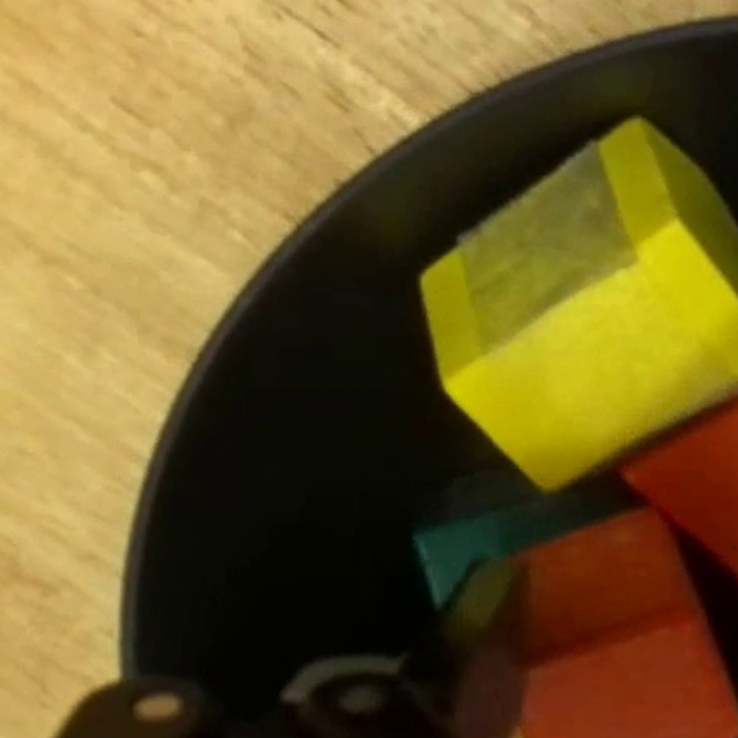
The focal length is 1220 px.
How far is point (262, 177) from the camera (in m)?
0.208
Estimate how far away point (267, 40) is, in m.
0.201
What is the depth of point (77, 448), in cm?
22.5
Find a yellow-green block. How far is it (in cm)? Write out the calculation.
Location: (603, 306)
Edges: (518, 197), (670, 425)
Size in pixels = √((670 − 518)² + (425 − 197)²) = 274 px
True size ≈ 3.8 cm
Depth = focal length × true size / size in pixels = 1220 × 3.8 / 274 = 16.9 cm
